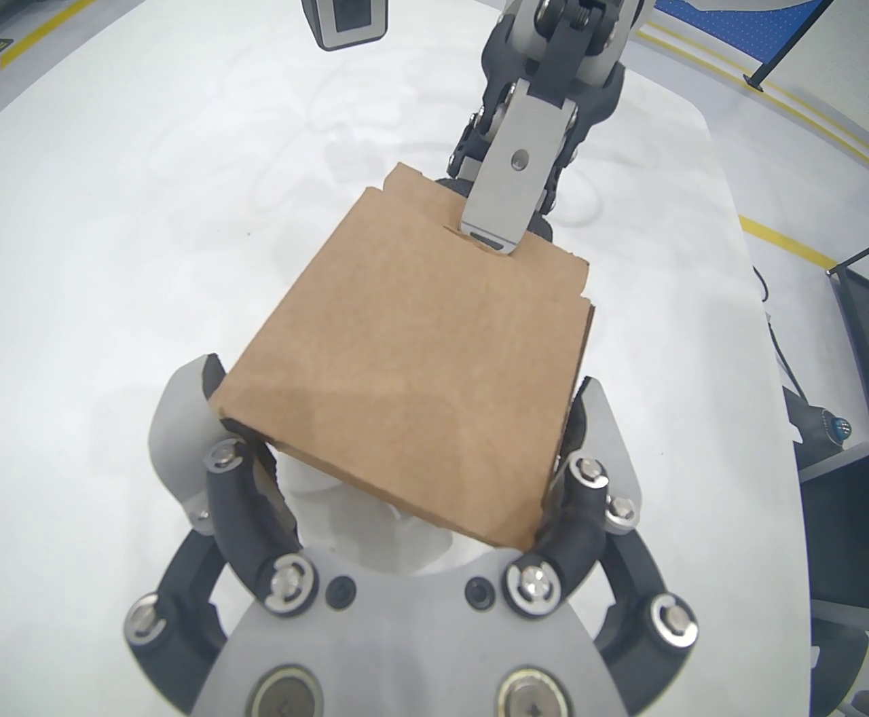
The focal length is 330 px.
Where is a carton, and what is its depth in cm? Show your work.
Position in the image: (414, 381)
Edge pixels: (295, 282), (564, 424)
Apparent size = sqrt((564 - 295)^2 + (424 - 282)^2) = 304 px
Actual size ≈ 9.7 cm
Distance from the camera = focal length * actual size / apparent size = 330 * 9.7 / 304 = 10.5 cm
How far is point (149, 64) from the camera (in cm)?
21.6
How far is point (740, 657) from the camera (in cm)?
14.7
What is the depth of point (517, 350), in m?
0.109
